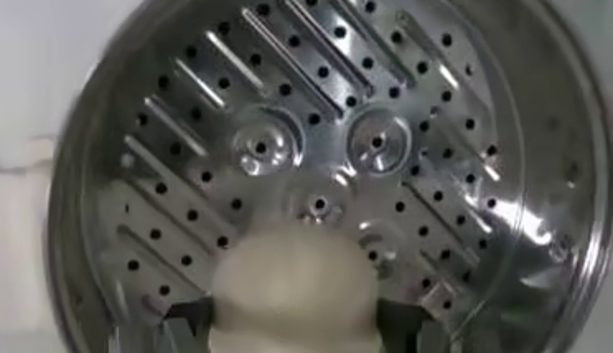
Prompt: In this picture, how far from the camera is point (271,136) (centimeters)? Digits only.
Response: 31.2

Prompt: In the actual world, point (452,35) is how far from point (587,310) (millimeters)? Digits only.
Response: 174

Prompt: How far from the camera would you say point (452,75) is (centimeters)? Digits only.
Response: 33.7

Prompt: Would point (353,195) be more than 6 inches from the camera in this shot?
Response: Yes

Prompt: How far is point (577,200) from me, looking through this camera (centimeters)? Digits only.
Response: 32.2

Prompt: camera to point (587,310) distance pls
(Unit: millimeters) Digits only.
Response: 307

